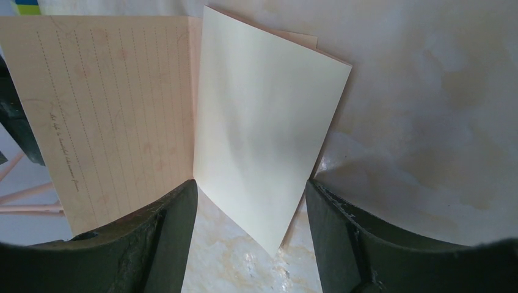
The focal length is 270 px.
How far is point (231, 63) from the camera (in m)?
0.167
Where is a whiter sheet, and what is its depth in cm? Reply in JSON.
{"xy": [272, 83], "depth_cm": 14.8}
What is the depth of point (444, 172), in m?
0.102
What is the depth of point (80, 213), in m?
0.161
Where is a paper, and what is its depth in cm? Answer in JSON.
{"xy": [101, 67], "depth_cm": 14.3}
